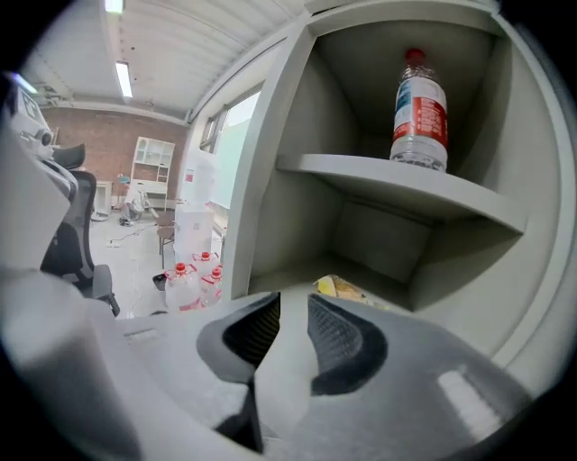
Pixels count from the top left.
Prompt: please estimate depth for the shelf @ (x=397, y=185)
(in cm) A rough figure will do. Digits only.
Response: 10

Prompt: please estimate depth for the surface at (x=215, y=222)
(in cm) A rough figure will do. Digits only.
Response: 190

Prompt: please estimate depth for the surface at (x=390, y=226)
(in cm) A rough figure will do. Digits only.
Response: 37

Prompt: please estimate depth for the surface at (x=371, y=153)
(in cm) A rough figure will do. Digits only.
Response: 38

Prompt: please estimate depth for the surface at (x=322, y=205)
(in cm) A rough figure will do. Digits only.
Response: 33

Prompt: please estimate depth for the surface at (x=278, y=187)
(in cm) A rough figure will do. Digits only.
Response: 20

